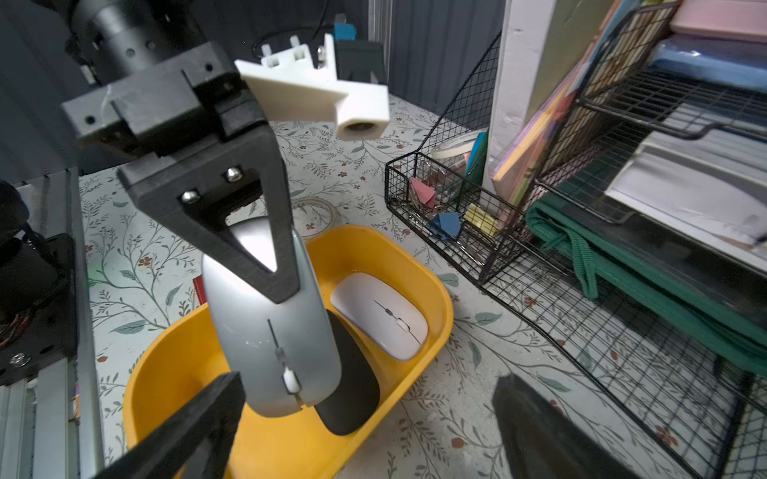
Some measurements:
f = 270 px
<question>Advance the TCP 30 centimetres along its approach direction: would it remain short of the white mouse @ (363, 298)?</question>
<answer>No</answer>
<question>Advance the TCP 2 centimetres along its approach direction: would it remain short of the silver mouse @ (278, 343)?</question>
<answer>Yes</answer>
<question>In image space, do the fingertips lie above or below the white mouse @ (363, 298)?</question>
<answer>Below</answer>
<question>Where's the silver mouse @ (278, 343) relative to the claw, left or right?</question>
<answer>Left</answer>
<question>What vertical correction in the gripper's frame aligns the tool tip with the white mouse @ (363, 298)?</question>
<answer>Down by 9.4 centimetres</answer>
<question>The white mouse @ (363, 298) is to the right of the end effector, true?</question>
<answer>No</answer>
